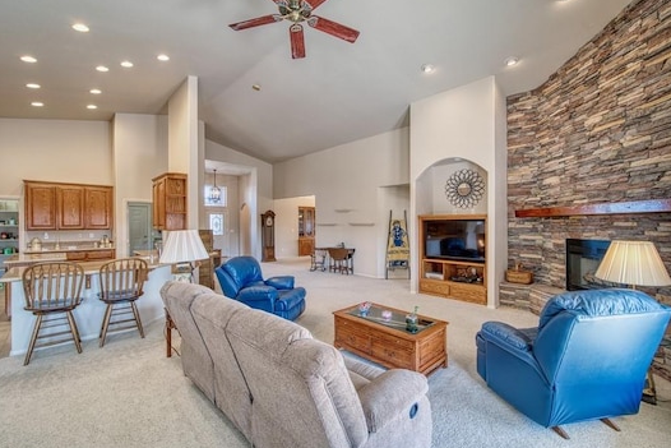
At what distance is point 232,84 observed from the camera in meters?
6.08

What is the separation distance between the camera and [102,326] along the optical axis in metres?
3.68

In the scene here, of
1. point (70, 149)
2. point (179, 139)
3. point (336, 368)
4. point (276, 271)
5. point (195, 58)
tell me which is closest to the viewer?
point (336, 368)

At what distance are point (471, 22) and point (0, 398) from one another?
594cm

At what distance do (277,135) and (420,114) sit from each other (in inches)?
164

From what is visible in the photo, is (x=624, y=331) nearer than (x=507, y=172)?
Yes

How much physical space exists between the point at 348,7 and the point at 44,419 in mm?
4870

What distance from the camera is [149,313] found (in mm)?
4439

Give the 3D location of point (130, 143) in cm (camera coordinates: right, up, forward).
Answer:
(-423, 168, 675)

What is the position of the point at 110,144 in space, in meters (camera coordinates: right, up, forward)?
(-4.91, 1.74, 7.15)

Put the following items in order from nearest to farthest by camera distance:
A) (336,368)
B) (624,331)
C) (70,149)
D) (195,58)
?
(336,368), (624,331), (195,58), (70,149)

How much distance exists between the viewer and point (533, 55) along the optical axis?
164 inches

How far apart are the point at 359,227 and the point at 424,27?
5.06m

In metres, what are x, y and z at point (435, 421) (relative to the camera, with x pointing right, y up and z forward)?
(0.71, -1.39, 2.13)

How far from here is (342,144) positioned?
335 inches

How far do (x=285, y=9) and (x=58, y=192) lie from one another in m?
6.50

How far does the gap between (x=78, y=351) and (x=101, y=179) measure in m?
4.96

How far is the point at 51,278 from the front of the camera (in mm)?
3323

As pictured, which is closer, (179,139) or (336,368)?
(336,368)

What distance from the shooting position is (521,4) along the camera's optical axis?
3409mm

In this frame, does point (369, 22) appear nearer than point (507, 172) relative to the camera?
Yes

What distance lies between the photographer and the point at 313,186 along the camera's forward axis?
9595mm

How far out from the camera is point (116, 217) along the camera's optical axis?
679 cm
